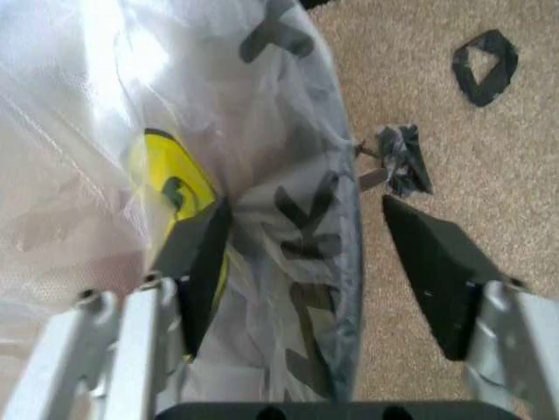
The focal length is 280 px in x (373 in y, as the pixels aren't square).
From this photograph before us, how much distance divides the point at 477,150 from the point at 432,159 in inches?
1.87

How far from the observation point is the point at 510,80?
32.1 centimetres

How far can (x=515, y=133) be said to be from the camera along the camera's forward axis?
1.031 ft

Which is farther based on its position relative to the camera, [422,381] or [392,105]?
[392,105]

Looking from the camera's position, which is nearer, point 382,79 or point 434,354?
point 434,354

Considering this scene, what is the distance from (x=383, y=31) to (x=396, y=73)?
1.81 inches

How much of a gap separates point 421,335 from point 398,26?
11.08 inches

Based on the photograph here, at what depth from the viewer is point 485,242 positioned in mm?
308

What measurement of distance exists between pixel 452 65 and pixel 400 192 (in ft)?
0.44

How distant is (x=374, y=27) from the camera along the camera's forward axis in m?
0.36

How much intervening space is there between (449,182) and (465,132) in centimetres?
4.8

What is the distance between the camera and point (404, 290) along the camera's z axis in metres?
0.32

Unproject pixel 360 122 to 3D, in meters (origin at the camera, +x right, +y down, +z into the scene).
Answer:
(0.105, -0.085, 0.356)

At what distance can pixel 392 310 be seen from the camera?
31.4 cm

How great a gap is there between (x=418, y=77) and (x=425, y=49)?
2.8cm

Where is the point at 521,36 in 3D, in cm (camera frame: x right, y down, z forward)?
(28.3, -15.2, 32.4)

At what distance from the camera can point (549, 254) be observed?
29.2 cm

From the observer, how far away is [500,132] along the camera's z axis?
0.32 meters

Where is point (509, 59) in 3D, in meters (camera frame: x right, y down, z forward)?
(0.267, -0.131, 0.322)

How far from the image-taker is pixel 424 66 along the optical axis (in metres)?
0.35
